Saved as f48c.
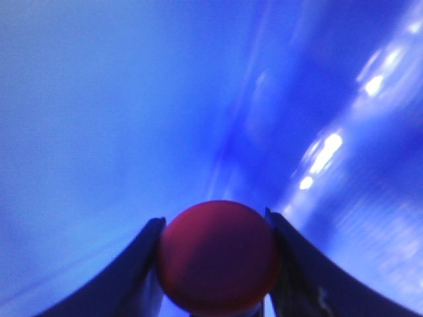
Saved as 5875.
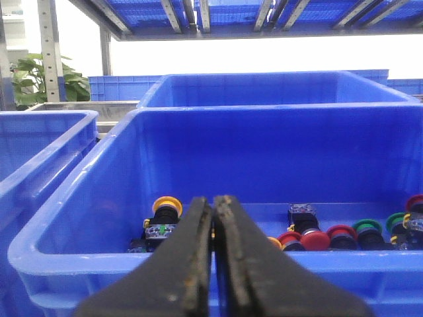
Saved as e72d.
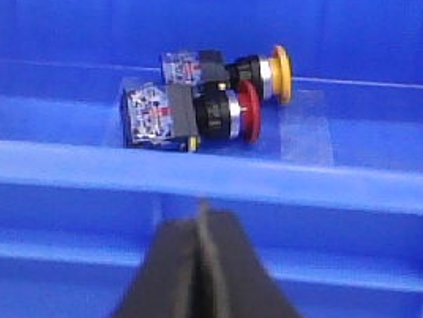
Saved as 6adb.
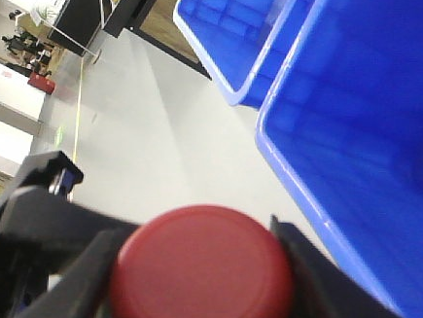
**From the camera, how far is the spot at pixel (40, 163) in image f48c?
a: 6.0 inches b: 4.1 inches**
b: 4.1 inches

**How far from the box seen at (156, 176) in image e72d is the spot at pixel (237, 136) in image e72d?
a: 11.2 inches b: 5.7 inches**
a: 11.2 inches

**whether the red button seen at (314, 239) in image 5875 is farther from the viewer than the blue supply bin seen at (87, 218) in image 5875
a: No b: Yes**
b: Yes

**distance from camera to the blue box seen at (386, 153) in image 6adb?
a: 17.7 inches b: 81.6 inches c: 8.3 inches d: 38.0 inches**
a: 17.7 inches

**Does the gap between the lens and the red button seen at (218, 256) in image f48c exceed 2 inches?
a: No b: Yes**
b: Yes

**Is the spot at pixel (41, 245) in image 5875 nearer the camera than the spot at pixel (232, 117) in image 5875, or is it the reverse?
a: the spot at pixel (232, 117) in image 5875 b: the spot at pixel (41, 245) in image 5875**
b: the spot at pixel (41, 245) in image 5875

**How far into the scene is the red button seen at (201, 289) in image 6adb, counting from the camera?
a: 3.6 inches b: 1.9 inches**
a: 3.6 inches

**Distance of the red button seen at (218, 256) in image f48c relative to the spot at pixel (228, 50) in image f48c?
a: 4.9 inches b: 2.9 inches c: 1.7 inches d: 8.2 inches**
b: 2.9 inches

